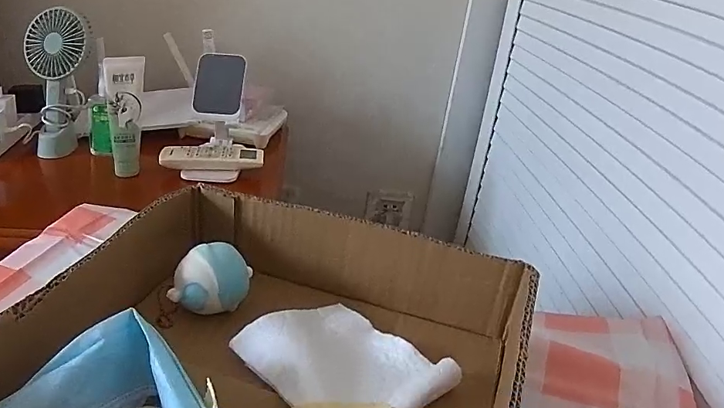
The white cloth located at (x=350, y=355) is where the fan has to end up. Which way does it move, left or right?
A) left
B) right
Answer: B) right
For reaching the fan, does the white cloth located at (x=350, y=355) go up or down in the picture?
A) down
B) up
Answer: B) up
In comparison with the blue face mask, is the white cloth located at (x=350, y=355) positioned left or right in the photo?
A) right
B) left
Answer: A) right
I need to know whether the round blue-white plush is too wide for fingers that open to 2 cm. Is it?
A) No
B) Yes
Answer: B) Yes
